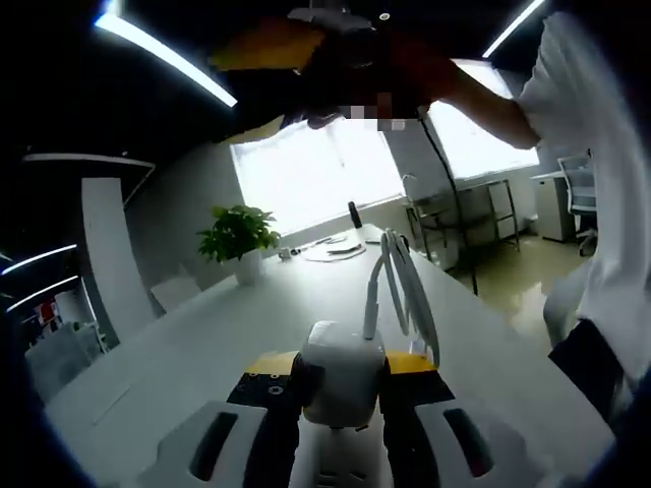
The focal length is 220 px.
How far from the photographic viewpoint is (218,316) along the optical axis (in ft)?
1.666

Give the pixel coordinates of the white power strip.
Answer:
(338, 474)

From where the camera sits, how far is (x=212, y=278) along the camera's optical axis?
2.446 metres

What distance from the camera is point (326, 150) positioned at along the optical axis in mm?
2266

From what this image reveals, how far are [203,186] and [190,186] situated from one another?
0.771 ft

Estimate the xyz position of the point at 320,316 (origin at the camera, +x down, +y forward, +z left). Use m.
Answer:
(0.102, 0.331, 0.024)

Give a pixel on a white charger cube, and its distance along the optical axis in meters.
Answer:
(344, 364), 0.083 meters

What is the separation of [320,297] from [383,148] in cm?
225.9

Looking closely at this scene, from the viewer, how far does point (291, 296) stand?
48.9 centimetres

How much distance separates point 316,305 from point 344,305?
0.211ft

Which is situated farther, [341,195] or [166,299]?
[341,195]

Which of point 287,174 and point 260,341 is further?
point 287,174

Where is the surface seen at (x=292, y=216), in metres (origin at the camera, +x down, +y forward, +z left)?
(-0.417, 2.414, 0.497)

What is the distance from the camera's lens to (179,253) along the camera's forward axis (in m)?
2.382

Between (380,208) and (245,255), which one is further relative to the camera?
(380,208)

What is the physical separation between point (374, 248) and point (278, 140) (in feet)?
7.298

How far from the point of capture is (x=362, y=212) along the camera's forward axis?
2229 millimetres

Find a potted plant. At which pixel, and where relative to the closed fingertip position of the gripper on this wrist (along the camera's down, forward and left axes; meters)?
(239, 236), offset (-0.113, 0.660, 0.375)

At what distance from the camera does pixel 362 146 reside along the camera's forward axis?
7.293ft

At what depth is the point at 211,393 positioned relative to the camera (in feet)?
0.612
